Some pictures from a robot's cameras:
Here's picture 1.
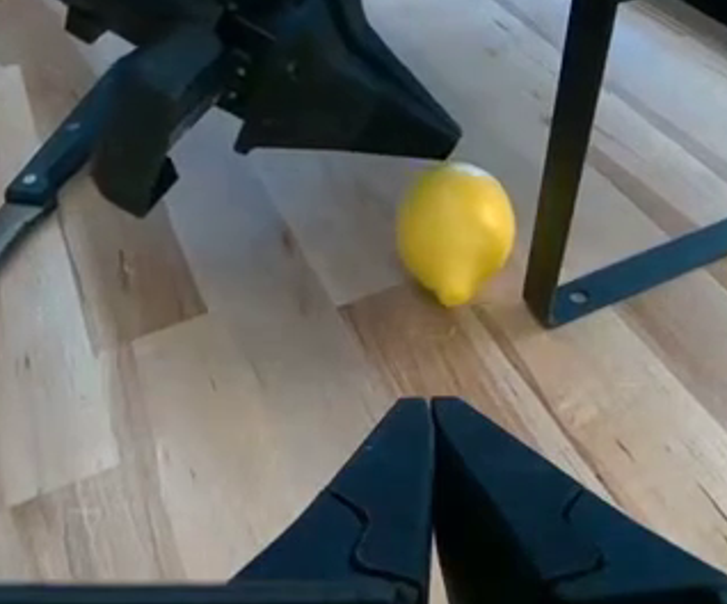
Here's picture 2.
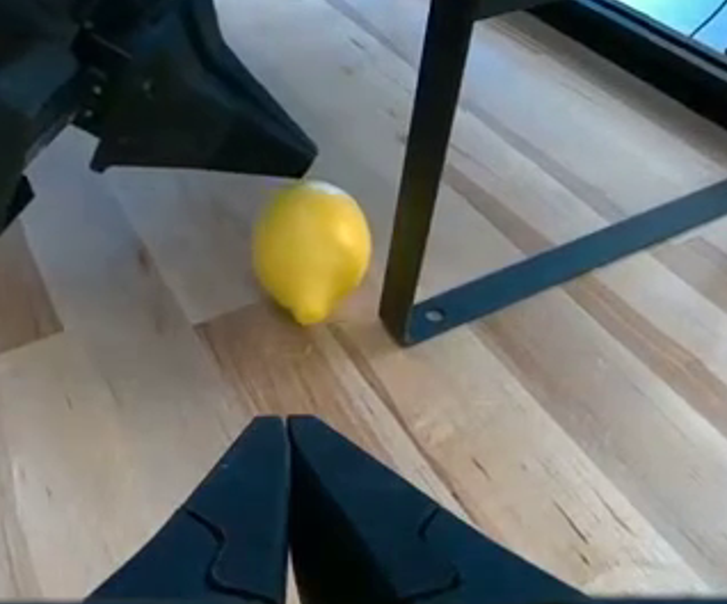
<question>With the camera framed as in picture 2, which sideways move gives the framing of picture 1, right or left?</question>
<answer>Left</answer>
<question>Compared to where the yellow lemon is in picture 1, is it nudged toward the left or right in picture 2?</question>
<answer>Left</answer>
